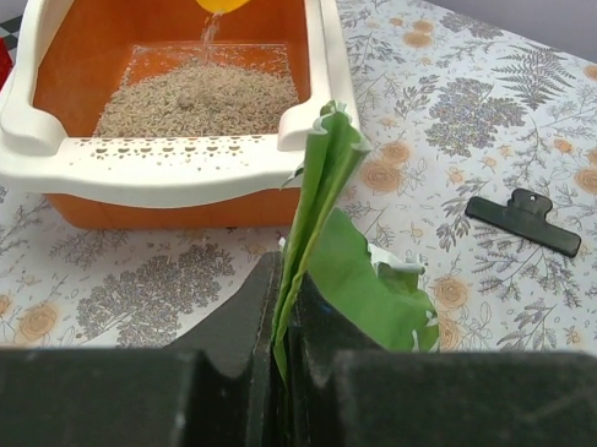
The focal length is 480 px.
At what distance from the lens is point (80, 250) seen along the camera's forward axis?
0.419 metres

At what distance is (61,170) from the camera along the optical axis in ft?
1.066

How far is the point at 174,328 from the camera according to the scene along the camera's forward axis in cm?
37.5

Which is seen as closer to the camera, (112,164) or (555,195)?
(112,164)

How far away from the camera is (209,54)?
1.998ft

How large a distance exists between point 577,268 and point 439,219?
124 mm

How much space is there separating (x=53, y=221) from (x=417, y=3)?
606mm

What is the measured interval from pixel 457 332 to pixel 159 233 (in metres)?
0.267

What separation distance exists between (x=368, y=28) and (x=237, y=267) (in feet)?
1.436

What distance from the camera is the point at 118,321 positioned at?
14.86 inches

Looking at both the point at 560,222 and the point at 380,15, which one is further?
the point at 380,15

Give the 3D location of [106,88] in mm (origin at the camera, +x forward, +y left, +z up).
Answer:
(532, 217, 152)

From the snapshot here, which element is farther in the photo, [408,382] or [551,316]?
[551,316]

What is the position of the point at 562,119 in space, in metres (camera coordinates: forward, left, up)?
(0.558, -0.307, 0.121)

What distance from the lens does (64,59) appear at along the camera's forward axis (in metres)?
0.442

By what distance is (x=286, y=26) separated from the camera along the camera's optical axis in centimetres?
61.8

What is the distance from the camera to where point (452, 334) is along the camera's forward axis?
379 mm

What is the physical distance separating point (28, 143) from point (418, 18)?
576 millimetres

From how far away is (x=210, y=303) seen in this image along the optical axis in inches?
15.37

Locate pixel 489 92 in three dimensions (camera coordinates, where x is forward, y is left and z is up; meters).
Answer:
(0.586, -0.234, 0.161)

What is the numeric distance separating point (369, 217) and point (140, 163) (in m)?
0.218

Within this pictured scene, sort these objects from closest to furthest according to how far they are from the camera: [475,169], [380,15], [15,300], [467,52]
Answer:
[15,300]
[475,169]
[467,52]
[380,15]

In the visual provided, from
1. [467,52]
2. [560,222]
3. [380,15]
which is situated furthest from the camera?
[380,15]
